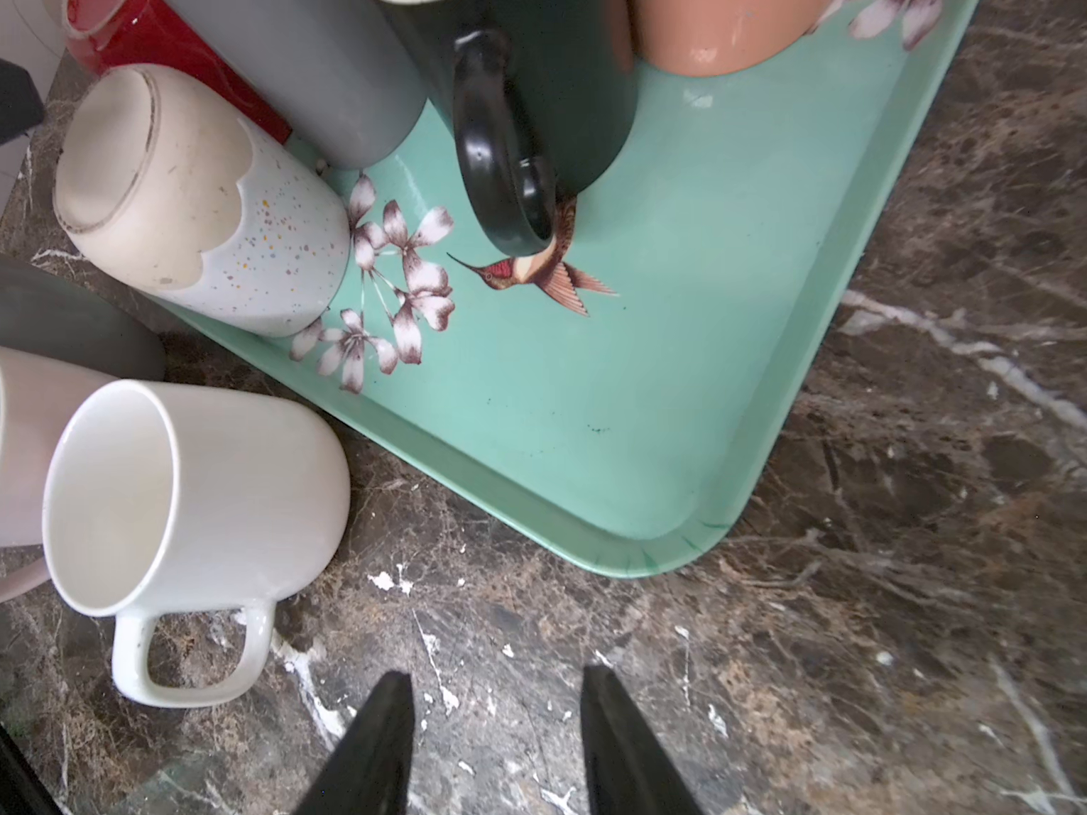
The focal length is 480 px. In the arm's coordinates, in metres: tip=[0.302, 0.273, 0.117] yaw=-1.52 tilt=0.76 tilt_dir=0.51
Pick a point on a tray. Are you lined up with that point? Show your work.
Tray: pixel (599, 424)
Spot straight below the gripper: (597, 609)
Error right in the image ≈ 0.006 m
Error up in the image ≈ 0.069 m
Image right, in the arm's axes = (cos(yaw), sin(yaw)) = (cos(-1.52), sin(-1.52)) = (0.051, -0.999)
Image up, in the arm's axes = (-sin(yaw), cos(yaw)) = (0.999, 0.051)
Move = error right · image right + error up · image up = 0.006 · (0.051, -0.999) + 0.069 · (0.999, 0.051) = (0.069, -0.002) m
Goal = tip + move = (0.302, 0.273) + (0.069, -0.002) = (0.371, 0.271) m
Distance to move = √(0.069² + (-0.002)²) = 0.069 m
Lined up (within 0.02 m)? 0.069 ≥ 0.02, so no
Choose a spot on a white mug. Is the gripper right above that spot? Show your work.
White mug: pixel (197, 492)
Spot straight below the gripper: (597, 609)
Error right in the image ≈ -0.121 m
Error up in the image ≈ 0.042 m
Image right, in the arm's axes = (cos(yaw), sin(yaw)) = (cos(-1.52), sin(-1.52)) = (0.051, -0.999)
Image up, in the arm's axes = (-sin(yaw), cos(yaw)) = (0.999, 0.051)
Move = error right · image right + error up · image up = -0.121 · (0.051, -0.999) + 0.042 · (0.999, 0.051) = (0.036, 0.123) m
Goal = tip + move = (0.302, 0.273) + (0.036, 0.123) = (0.338, 0.396) m
Distance to move = √(0.036² + 0.123²) = 0.128 m
Lined up (within 0.02 m)? 0.128 ≥ 0.02, so no
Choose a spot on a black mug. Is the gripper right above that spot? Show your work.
Black mug: pixel (528, 66)
Spot straight below the gripper: (597, 609)
Error right in the image ≈ 0.001 m
Error up in the image ≈ 0.163 m
Image right, in the arm's axes = (cos(yaw), sin(yaw)) = (cos(-1.52), sin(-1.52)) = (0.051, -0.999)
Image up, in the arm's axes = (-sin(yaw), cos(yaw)) = (0.999, 0.051)
Move = error right · image right + error up · image up = 0.001 · (0.051, -0.999) + 0.163 · (0.999, 0.051) = (0.163, 0.007) m
Goal = tip + move = (0.302, 0.273) + (0.163, 0.007) = (0.465, 0.280) m
Distance to move = √(0.163² + 0.007²) = 0.163 m
Lined up (within 0.02 m)? 0.163 ≥ 0.02, so no
